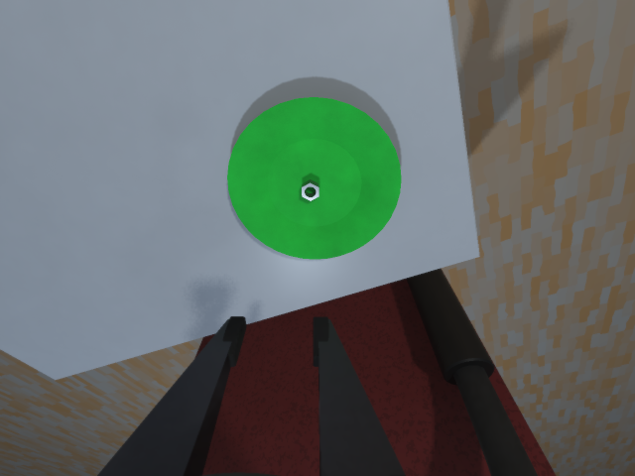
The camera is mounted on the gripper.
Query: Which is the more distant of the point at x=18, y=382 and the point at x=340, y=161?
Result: The point at x=18, y=382
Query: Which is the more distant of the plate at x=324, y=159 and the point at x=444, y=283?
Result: The point at x=444, y=283
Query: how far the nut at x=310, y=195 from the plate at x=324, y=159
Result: ~4.4 centimeters
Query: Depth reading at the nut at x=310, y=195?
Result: ~31.4 centimeters
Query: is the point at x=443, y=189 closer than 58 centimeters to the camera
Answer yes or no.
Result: Yes
